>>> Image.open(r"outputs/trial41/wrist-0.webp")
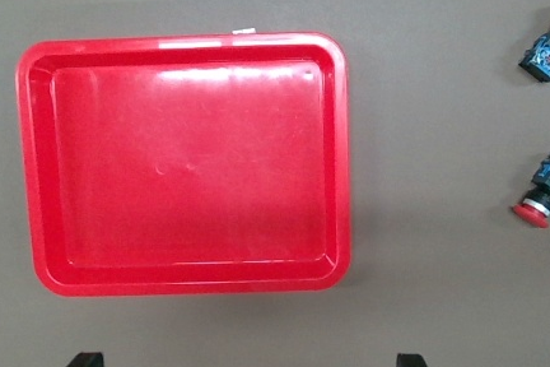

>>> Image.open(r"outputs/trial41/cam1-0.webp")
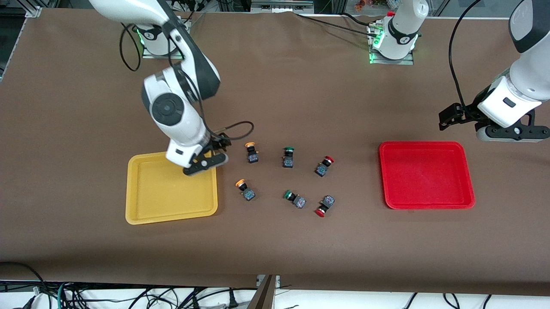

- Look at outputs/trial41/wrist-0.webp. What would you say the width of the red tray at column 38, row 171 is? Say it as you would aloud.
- Thirty-three centimetres.
